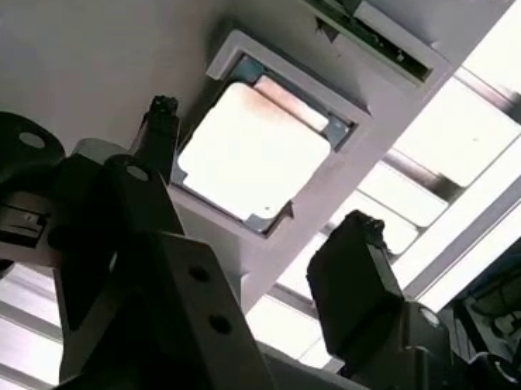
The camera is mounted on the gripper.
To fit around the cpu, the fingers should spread 4 cm.
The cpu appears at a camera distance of 19 cm.
